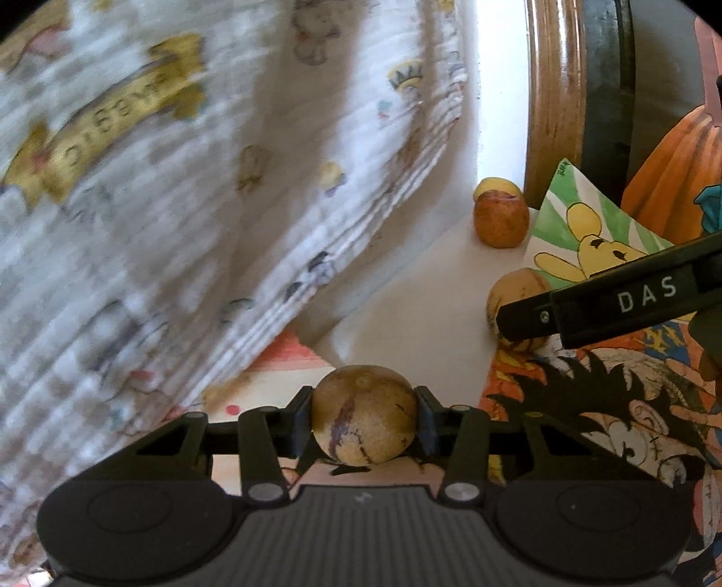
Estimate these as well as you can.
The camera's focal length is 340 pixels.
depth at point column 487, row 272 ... 30 cm
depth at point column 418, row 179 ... 23 cm
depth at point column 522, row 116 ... 34 cm
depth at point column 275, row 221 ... 15 cm
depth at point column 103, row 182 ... 7 cm
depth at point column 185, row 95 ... 8 cm
